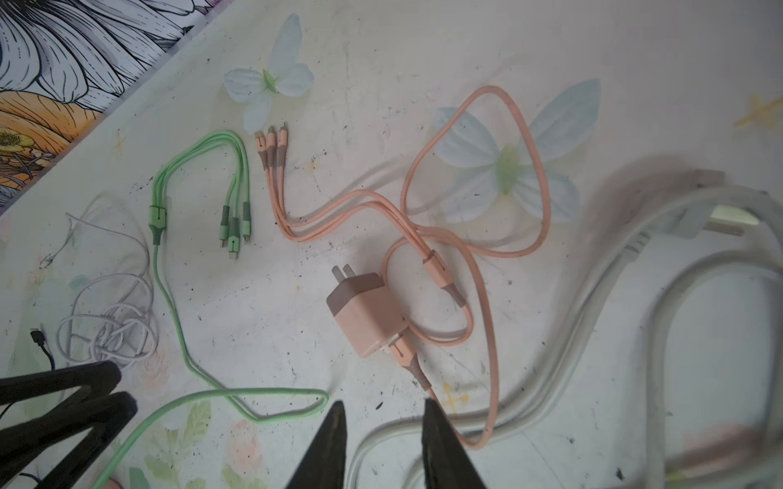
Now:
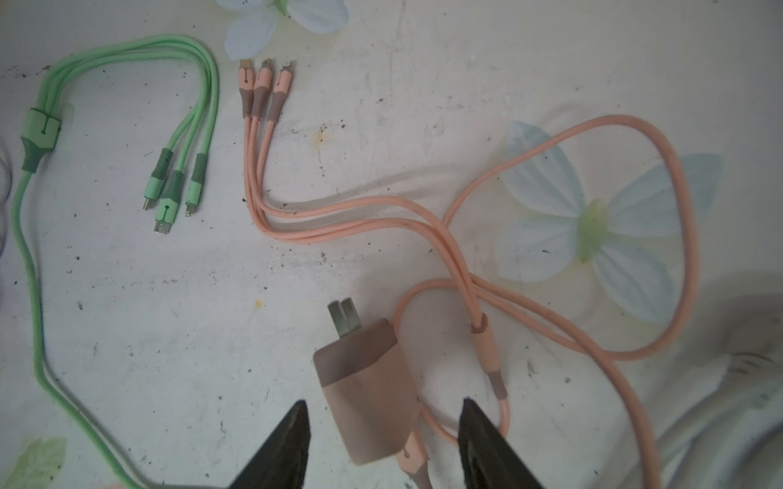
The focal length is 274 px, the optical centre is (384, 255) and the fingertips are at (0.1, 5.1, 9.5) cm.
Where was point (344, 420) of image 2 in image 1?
[349, 332]
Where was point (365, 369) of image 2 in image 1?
[354, 297]
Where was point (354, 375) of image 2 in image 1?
[349, 302]
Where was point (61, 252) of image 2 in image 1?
[183, 288]
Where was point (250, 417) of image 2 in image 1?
[308, 361]
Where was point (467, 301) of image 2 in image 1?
[415, 242]
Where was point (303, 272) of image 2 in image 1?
[320, 258]
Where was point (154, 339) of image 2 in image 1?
[244, 327]
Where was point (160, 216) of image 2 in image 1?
[230, 248]
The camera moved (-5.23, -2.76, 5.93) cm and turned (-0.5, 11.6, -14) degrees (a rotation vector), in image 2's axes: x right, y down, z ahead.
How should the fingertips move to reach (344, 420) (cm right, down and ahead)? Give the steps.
In image 1: (349, 332)
Lens distortion: small
Corrected for the turn = (349, 332) rotated by (0.5, -11.6, 14) degrees = (272, 315)
Shift in y = 315 - 420 = -105 px
Pixels from centre = 315 - 255 = 60 px
Depth = (focal length × move down - pixels from centre × move ahead) / shift = (274 × (-2.76) - 60 × 5.93) / (-105) = (-756.24 - 355.8) / (-105) = -1112.04 / (-105) = 10.6 cm
Right of the camera ≈ -1.5 cm
Down from the camera ≈ 5.9 cm
Offset = (right, down, depth) - fingertips = (-1.5, 5.9, 10.6) - (0.1, 5.1, 9.5) = (-1.6, 0.8, 1.1) cm
Between the fingers? maybe
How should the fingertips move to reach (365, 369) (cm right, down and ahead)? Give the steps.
In image 1: (354, 297)
Lens distortion: small
Corrected for the turn = (354, 297) rotated by (0.5, -11.6, 14) degrees = (287, 281)
Shift in y = 281 - 369 = -88 px
Pixels from centre = 281 - 255 = 26 px
Depth = (focal length × move down - pixels from centre × move ahead) / shift = (274 × (-2.76) - 26 × 5.93) / (-88) = (-756.24 - 154.18) / (-88) = -910.42 / (-88) = 10.3 cm
Right of the camera ≈ -0.7 cm
Down from the camera ≈ 4.0 cm
Offset = (right, down, depth) - fingertips = (-0.7, 4.0, 10.3) - (0.1, 5.1, 9.5) = (-0.8, -1.1, 0.8) cm
Between the fingers? maybe
